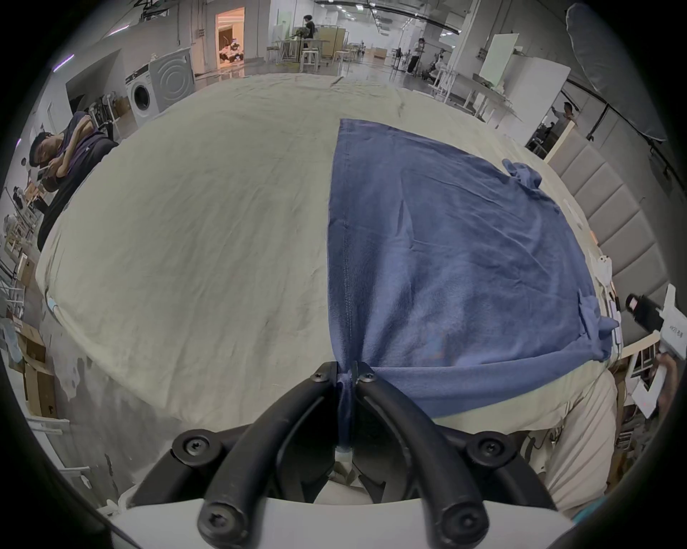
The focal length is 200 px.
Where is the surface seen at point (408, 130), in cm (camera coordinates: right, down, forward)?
(13.6, -30.7, 34.7)

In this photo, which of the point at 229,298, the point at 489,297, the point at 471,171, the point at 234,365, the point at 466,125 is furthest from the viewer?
the point at 466,125

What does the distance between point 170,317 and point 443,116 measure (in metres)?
0.834

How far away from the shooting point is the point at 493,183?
31.5cm

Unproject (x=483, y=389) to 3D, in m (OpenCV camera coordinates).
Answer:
(0.128, 0.104, 0.138)

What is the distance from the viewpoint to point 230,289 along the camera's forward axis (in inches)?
6.16

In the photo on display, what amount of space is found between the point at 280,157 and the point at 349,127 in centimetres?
15.9

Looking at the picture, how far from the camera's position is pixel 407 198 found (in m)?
0.233

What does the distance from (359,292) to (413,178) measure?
19.4cm

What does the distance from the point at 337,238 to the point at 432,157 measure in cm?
26.4

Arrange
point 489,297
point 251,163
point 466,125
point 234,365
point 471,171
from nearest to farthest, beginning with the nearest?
1. point 234,365
2. point 489,297
3. point 251,163
4. point 471,171
5. point 466,125

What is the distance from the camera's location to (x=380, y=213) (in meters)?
0.213

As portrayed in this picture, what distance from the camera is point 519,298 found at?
19.5 centimetres

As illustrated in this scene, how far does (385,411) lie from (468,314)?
152mm

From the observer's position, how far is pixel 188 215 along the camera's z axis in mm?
183

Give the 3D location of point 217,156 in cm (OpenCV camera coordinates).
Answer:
(-19.2, -18.0, 23.6)

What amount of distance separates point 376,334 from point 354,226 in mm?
107

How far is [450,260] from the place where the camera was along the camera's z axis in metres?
0.199

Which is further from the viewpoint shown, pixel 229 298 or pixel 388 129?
pixel 388 129

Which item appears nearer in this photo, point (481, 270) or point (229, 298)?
point (229, 298)

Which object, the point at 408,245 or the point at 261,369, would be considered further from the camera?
the point at 408,245

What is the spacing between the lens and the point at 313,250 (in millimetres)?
184

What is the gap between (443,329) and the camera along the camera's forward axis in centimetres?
16.3
